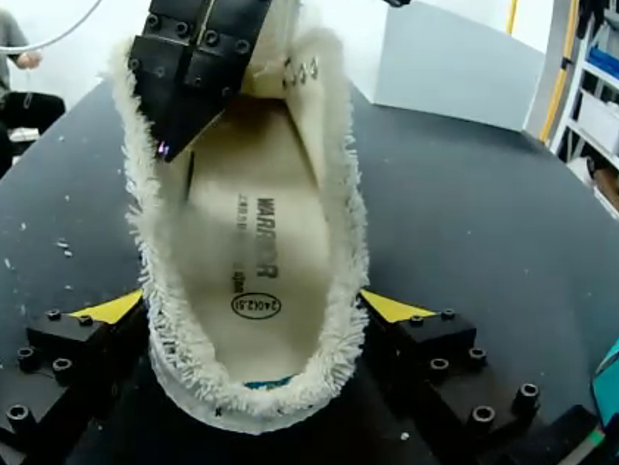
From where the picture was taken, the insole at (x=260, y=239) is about 13 cm away.
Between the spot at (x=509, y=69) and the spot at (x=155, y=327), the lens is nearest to the spot at (x=155, y=327).
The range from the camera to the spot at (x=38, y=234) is 13 cm.
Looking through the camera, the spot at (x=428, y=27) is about 30 cm away.
